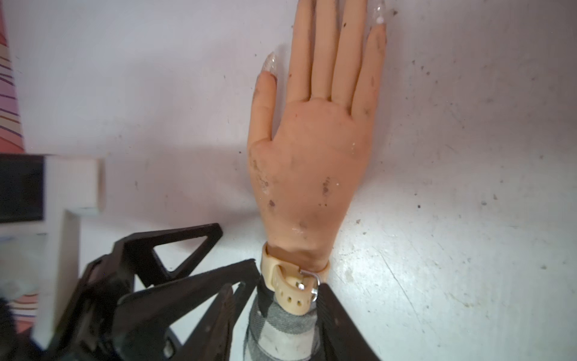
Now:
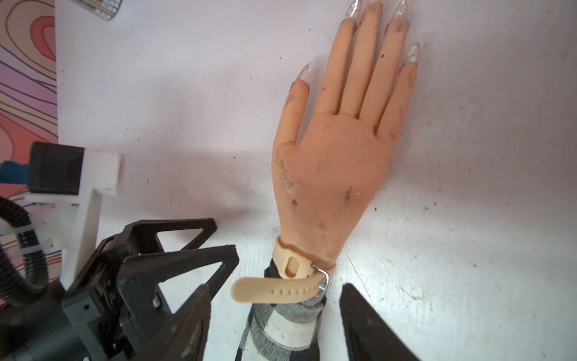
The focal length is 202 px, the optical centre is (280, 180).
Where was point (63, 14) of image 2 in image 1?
out of view
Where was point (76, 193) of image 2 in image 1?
[41, 219]
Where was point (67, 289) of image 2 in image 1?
[45, 348]
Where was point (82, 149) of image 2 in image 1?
[41, 158]
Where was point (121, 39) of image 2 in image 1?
[85, 14]
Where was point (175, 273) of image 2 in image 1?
[188, 309]
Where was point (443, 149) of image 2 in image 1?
[505, 131]
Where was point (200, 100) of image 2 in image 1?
[191, 84]
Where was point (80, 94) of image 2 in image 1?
[43, 85]
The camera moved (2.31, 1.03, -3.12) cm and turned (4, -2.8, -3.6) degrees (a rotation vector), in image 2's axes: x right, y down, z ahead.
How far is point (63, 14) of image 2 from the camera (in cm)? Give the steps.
Match in image 1: out of view, so can't triangulate
Depth by eye ≈ 40.7 cm
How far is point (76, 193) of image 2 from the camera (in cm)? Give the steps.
Match in image 1: (41, 219)
Lens distortion: small
Without the rotation = (41, 219) rotated by (-4, 2.8, 3.6) degrees = (58, 217)
Parallax in y = 217 - 193 = 24 px
Pixels from centre = 217 - 180 = 37 px
Depth = (focal length × move down - pixels from centre × move ahead) / parallax = (202 × 1.03 - 37 × (-3.12)) / 24 = (208.06 - (-115.44)) / 24 = 323.5 / 24 = 13.5 cm
